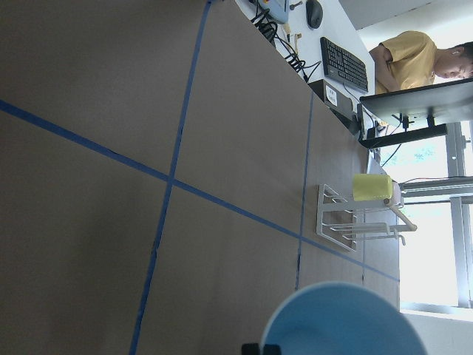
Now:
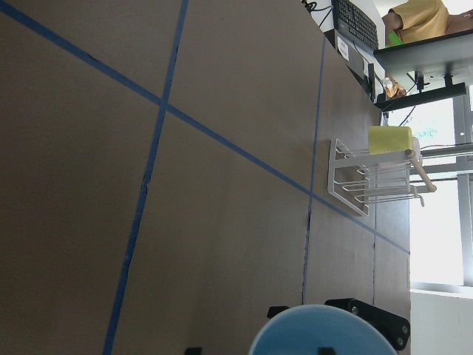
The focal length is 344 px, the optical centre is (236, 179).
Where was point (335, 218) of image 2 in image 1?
[323, 257]
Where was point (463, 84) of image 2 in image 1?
[443, 125]
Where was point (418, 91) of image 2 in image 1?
[404, 129]
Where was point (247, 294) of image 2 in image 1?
[241, 336]
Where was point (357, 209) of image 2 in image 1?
[345, 246]
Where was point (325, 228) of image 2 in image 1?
[314, 268]
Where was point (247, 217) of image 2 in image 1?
[241, 266]
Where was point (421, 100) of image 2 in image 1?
[405, 139]
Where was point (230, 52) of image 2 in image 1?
[227, 124]
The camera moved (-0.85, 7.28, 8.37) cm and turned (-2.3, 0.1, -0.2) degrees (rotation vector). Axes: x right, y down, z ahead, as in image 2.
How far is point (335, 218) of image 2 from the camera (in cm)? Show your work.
In image 1: (323, 257)
Lens distortion: small
Corrected for the turn = (323, 257) rotated by (2.3, -0.1, 0.2) degrees = (321, 243)
Disparity in y = 243 - 218 = 25 px
Pixels from centre = 243 - 179 = 64 px
Depth = (focal length * move down - pixels from centre * move ahead) / disparity = (344 * 7.28 - 64 * 8.37) / 25 = (2504.32 - 535.68) / 25 = 1968.64 / 25 = 78.7 cm
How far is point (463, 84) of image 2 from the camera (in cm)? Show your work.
In image 1: (443, 125)
Lens distortion: small
Corrected for the turn = (443, 125) rotated by (2.3, -0.1, 0.2) degrees = (444, 112)
Disparity in y = 112 - 84 = 28 px
Pixels from centre = 112 - 179 = -67 px
Depth = (focal length * move down - pixels from centre * move ahead) / disparity = (344 * 7.28 - (-67) * 8.37) / 28 = (2504.32 - (-560.79)) / 28 = 3065.11 / 28 = 109.5 cm
